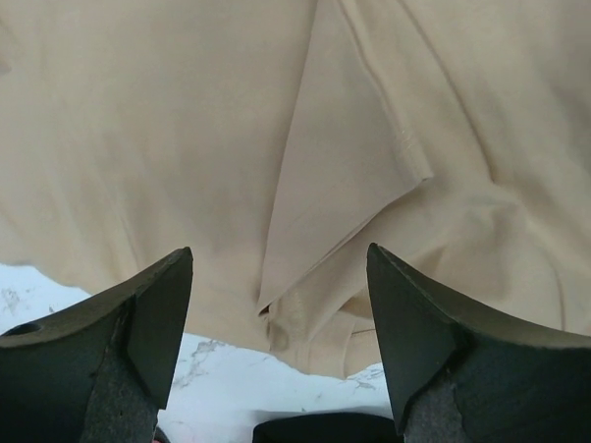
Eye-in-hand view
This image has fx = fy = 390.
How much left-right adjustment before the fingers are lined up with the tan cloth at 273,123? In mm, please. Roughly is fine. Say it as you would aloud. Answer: three millimetres to the left
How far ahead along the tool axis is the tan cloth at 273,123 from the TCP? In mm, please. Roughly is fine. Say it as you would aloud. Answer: eighty-two millimetres
